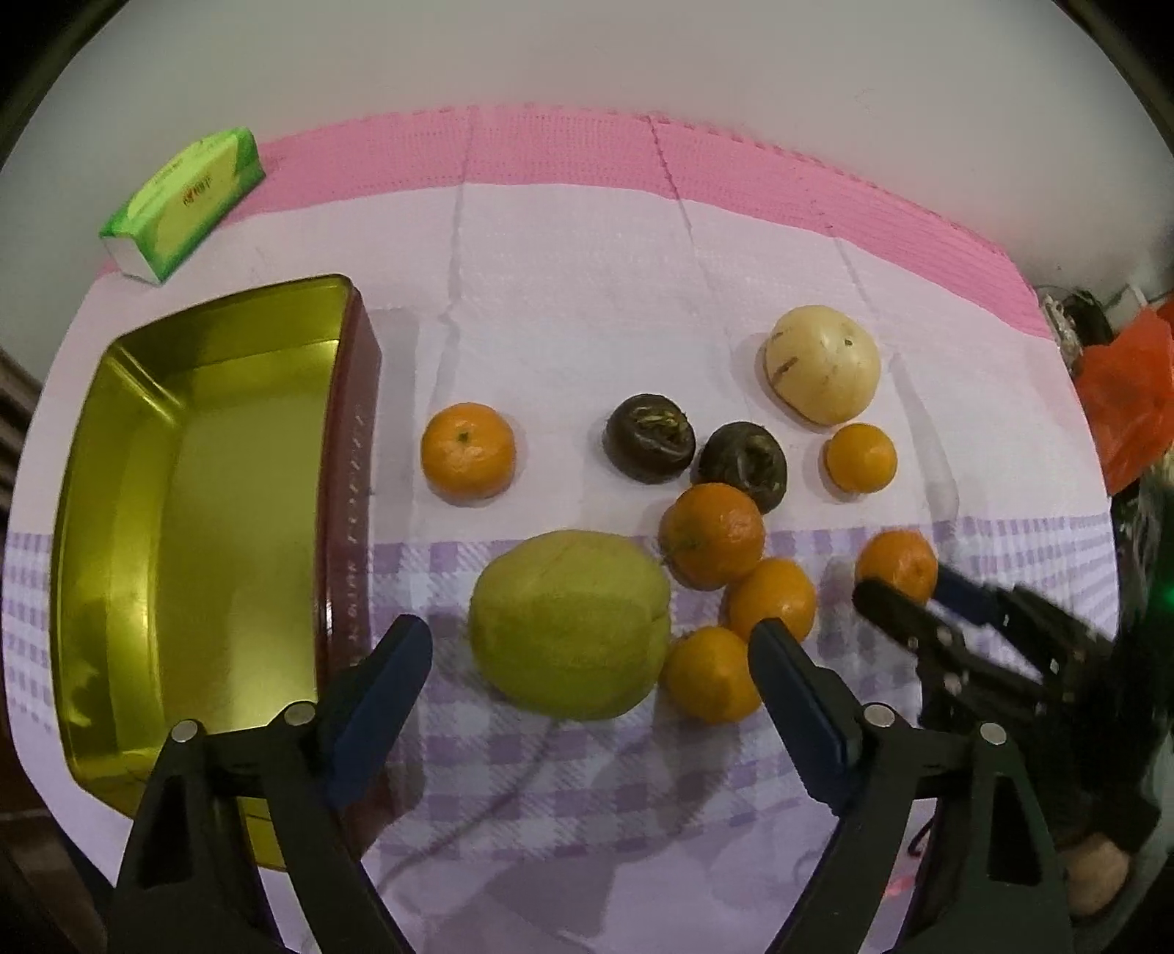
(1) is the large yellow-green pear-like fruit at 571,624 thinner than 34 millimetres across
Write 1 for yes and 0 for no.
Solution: 0
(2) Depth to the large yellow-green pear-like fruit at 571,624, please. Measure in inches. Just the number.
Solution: 4.7
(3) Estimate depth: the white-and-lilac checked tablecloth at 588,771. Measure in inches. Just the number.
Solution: 6.3
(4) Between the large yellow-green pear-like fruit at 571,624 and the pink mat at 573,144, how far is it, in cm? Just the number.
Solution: 36.8
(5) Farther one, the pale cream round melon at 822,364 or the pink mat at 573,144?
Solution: pink mat
